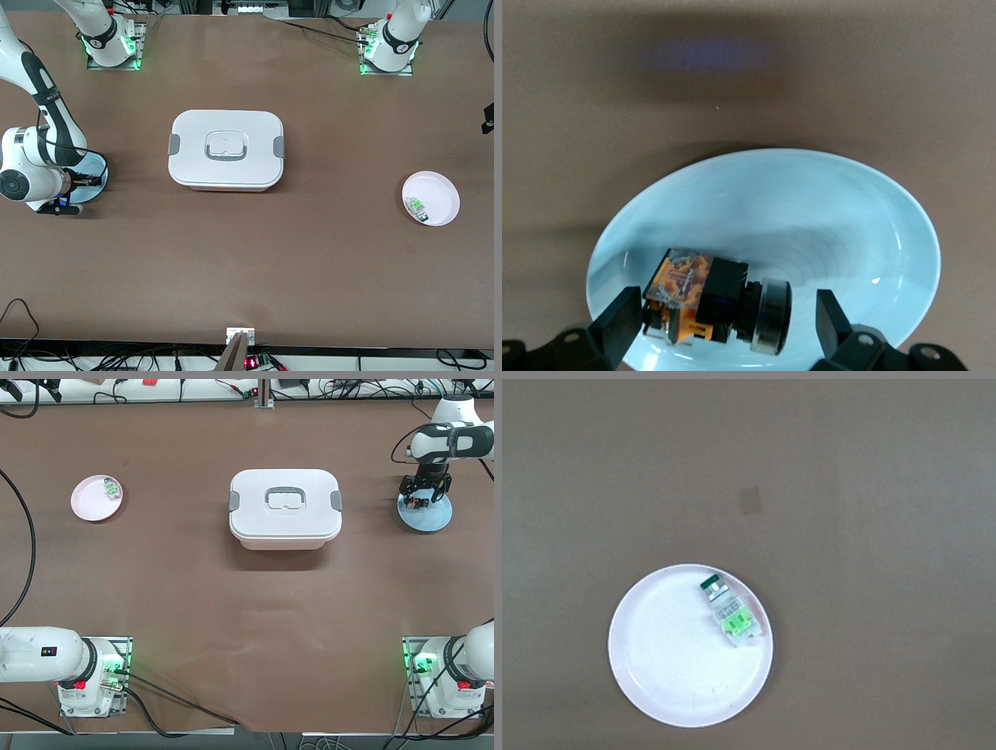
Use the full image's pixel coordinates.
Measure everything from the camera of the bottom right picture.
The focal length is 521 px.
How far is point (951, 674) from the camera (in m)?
0.60
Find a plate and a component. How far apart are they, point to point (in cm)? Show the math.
Plate: pixel (671, 663), depth ≈ 59.9 cm
Component: pixel (727, 610), depth ≈ 56.9 cm
Difference across the image ≈ 9.0 cm
Depth difference = 59.9 − 56.9 = 3.0 cm
Total distance = √(difference across the image² + depth difference²) = √(9.0² + 3.0²) = 9.5 cm
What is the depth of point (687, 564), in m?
0.57
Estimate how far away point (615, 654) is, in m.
0.59
